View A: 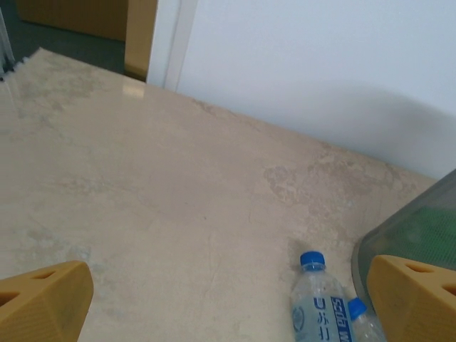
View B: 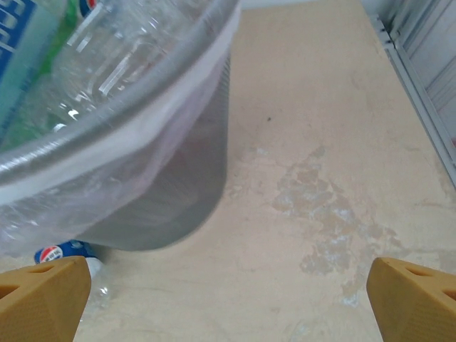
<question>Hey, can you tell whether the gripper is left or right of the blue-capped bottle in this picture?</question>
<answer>right</answer>
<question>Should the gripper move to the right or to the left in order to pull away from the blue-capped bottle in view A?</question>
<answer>left</answer>
